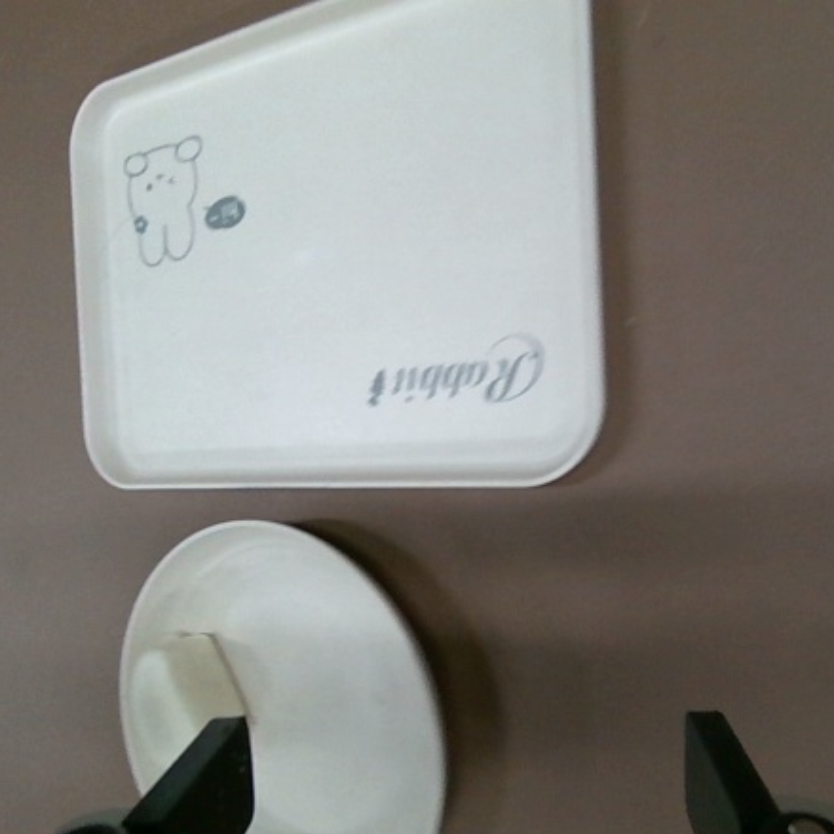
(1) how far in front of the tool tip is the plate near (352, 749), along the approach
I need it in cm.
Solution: 17.2
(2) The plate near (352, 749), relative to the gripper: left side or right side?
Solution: left
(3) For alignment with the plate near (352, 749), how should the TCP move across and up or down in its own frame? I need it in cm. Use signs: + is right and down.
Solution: -6.5, 9.8
